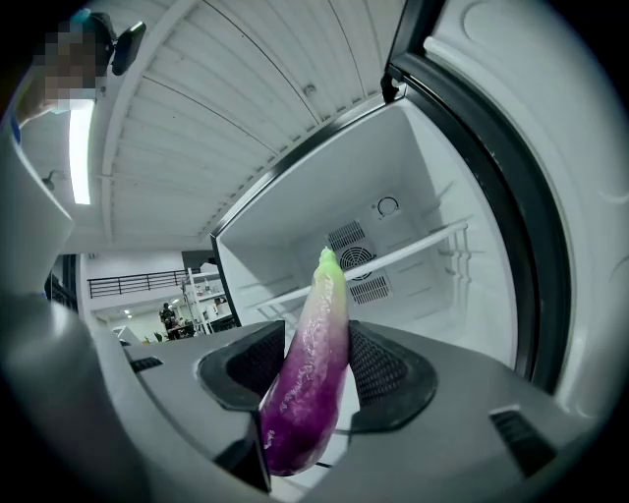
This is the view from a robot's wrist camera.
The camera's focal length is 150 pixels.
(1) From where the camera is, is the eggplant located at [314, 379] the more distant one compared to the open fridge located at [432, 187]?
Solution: No
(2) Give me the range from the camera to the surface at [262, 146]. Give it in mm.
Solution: 1766 millimeters
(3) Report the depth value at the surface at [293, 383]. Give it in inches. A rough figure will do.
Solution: 3 inches
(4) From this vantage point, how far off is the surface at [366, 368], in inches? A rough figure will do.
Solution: 3 inches
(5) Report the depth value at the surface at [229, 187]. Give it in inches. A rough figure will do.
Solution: 87 inches
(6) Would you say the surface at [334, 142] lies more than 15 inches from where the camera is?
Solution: No
